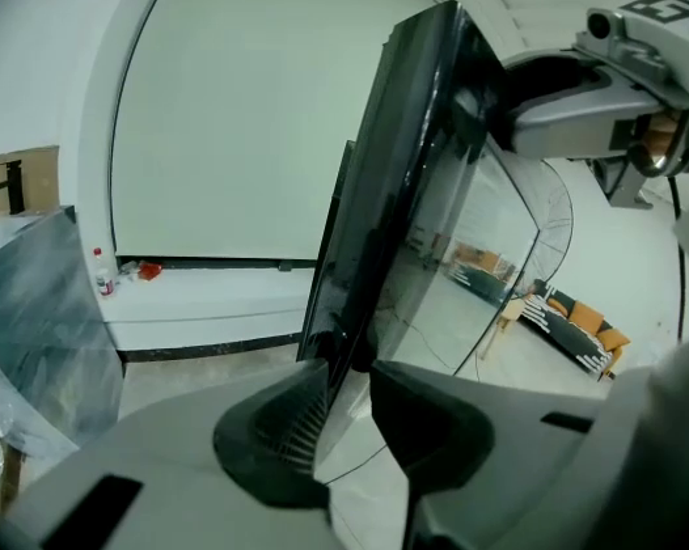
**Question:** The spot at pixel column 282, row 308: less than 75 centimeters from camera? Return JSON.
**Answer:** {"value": false}

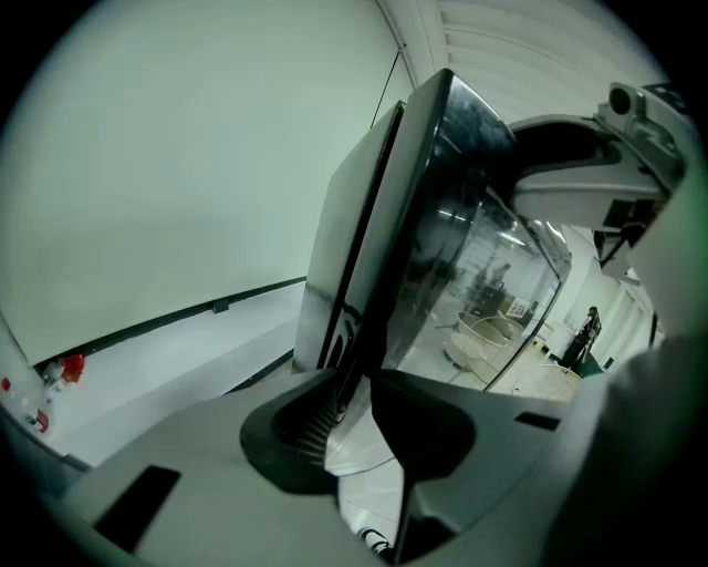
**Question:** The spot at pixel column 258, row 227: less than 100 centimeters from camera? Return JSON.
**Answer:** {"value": true}

